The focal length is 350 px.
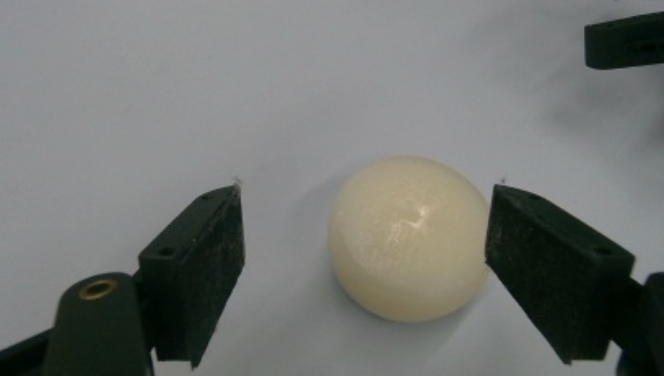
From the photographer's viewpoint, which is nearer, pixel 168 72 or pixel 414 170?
pixel 414 170

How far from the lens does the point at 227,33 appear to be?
251 millimetres

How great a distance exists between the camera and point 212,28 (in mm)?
254

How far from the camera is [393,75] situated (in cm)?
23.1

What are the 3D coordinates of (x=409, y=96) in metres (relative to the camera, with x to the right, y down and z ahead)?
(0.048, -0.057, 0.221)

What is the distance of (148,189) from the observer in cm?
18.0

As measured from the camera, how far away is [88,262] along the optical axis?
158 mm

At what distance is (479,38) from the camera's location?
256 millimetres

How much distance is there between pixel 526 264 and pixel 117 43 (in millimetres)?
278

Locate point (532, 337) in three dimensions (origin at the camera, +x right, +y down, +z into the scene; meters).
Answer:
(0.084, 0.063, 0.148)

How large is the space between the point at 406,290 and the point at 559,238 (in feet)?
0.22

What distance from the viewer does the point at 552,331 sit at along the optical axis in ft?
0.25

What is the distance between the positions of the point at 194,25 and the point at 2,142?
13.9 centimetres

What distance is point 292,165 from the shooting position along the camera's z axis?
0.19m

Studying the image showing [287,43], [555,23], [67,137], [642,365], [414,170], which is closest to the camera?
[642,365]

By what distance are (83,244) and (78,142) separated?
67 mm

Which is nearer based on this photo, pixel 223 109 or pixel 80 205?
pixel 80 205

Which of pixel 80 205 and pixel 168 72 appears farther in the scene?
pixel 168 72

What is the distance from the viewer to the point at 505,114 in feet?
0.71

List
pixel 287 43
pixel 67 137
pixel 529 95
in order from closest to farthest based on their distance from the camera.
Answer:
pixel 67 137, pixel 529 95, pixel 287 43

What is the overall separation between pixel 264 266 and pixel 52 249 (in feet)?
0.32

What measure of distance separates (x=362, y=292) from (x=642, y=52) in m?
0.19

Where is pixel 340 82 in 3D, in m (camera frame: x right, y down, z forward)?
(0.006, -0.068, 0.227)
